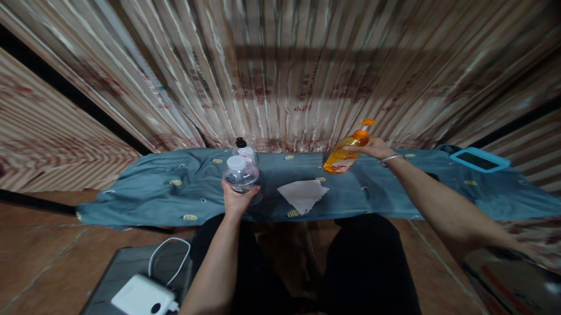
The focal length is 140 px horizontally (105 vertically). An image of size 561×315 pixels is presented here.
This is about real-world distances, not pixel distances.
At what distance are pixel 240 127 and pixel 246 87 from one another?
35.1 cm

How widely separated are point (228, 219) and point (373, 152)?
1.363ft

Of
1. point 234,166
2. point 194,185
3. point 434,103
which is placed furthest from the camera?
point 434,103

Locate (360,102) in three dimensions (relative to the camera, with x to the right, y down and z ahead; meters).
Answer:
(0.509, -0.463, 0.841)

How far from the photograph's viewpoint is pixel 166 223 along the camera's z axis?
16.57 inches

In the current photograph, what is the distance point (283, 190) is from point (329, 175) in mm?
207

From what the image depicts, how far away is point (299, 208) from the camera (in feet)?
1.42

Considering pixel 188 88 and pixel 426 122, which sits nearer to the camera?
pixel 188 88

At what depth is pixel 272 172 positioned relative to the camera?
56.1 cm

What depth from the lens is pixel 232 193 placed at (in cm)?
34.3

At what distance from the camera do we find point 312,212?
428 millimetres

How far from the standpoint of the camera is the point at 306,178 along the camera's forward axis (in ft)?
1.76

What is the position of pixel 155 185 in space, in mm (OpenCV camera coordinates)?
(-407, 112, 475)

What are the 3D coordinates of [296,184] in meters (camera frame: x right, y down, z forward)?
(0.072, 0.112, 0.502)

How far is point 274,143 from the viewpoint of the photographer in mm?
1118

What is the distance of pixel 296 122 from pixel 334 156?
1.864 feet

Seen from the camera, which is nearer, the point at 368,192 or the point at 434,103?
the point at 368,192

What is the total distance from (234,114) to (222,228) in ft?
2.91

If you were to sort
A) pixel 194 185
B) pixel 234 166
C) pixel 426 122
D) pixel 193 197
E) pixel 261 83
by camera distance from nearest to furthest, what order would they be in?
pixel 234 166
pixel 193 197
pixel 194 185
pixel 261 83
pixel 426 122

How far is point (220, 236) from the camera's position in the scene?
28.8 centimetres

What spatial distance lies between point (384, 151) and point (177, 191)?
0.64 m

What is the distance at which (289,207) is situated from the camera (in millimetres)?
436
